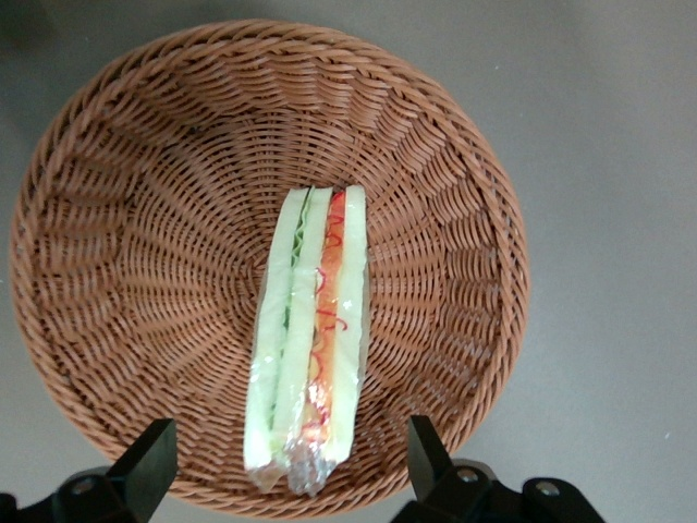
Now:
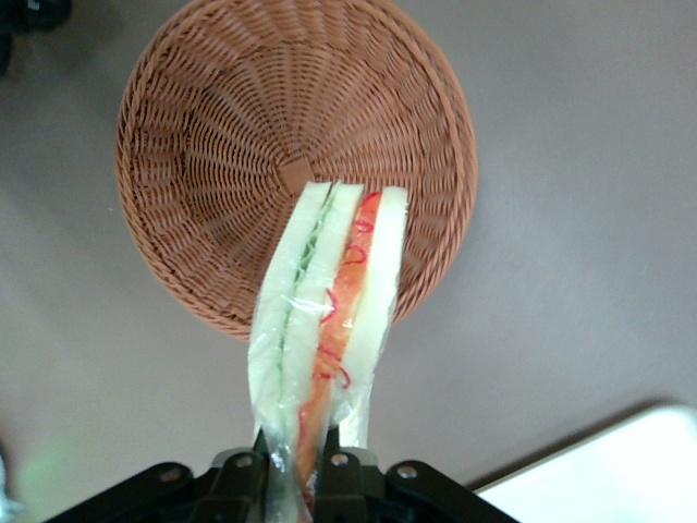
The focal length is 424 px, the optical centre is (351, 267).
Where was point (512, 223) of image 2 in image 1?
[535, 368]
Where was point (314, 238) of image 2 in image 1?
moved
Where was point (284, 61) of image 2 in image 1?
[285, 134]
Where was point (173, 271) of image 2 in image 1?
[84, 398]
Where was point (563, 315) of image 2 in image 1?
[575, 476]
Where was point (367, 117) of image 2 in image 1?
[385, 224]
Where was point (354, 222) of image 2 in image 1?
moved
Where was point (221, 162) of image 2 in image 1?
[175, 250]
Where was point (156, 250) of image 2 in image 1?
[61, 366]
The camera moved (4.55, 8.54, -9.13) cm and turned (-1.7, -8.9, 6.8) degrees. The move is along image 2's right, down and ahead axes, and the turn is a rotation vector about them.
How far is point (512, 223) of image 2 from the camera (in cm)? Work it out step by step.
Same point in image 1: (535, 368)
Lens distortion: small
Without the rotation = (535, 368) rotated by (1.7, 8.9, -6.8) degrees = (629, 335)
Parallax in x = 629 − 512 = 117 px
Pixels from centre = 629 − 351 = 278 px
Depth = (focal length × move right − pixels from centre × move ahead) / parallax = (424 × 4.55 − 278 × (-9.13)) / 117 = (1929.2 − (-2538.14)) / 117 = 4467.34 / 117 = 38.2 cm
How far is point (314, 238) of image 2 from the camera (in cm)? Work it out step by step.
Same point in image 1: it moved, so can't triangulate
Depth by eye ≈ 18.5 cm
